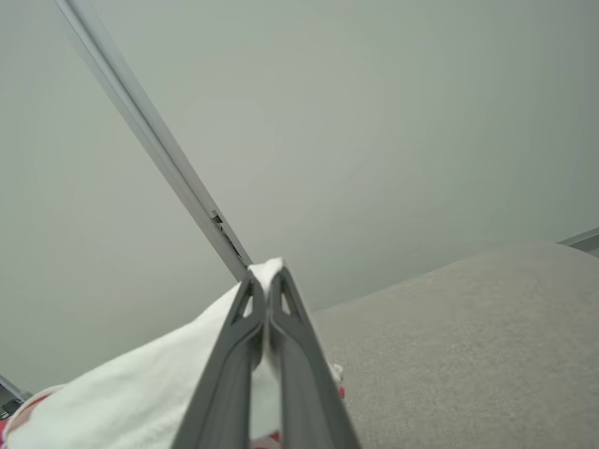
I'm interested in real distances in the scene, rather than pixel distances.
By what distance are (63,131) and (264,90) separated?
35.0 centimetres

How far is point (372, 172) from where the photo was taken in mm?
530

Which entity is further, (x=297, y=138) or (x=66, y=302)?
(x=66, y=302)

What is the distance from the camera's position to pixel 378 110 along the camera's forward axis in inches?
19.55

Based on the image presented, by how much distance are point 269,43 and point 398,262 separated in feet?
1.41

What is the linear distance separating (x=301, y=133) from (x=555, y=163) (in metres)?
0.41

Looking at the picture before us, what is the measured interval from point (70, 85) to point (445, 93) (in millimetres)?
587

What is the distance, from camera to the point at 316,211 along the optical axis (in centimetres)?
55.8

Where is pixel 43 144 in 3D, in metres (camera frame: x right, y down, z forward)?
(-0.448, -0.142, 0.495)

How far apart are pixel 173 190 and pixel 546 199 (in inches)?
25.19

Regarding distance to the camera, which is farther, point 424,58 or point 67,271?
point 67,271

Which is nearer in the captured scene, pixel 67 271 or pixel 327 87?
pixel 327 87

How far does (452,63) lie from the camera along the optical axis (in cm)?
49.1

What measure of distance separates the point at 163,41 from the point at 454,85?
441 millimetres

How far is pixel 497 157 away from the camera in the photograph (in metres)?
0.52

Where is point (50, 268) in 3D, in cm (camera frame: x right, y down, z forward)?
(-52.5, 9.1, 58.2)

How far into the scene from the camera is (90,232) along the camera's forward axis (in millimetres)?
558

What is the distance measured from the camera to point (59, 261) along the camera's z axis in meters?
0.58

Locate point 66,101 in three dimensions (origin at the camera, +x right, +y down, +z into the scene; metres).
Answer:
(-0.383, -0.204, 0.475)

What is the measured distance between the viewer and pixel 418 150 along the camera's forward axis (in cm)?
52.0

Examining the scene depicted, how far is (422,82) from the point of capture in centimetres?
49.5
